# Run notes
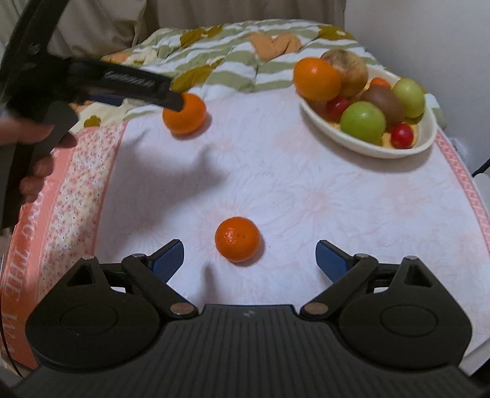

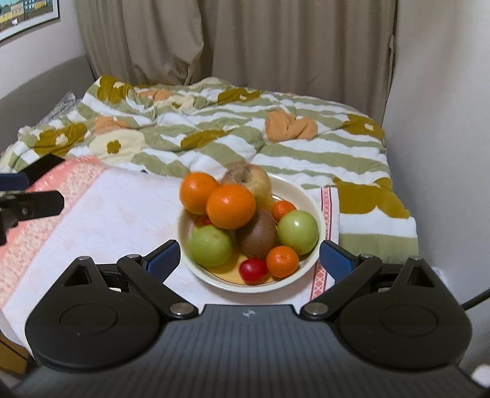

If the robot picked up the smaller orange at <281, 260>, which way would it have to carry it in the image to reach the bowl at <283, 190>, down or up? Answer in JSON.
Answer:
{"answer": "up"}
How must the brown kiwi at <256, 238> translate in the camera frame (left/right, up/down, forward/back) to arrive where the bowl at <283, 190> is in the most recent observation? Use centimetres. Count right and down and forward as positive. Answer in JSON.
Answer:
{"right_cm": 4.5, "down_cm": -5.7, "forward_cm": 8.7}
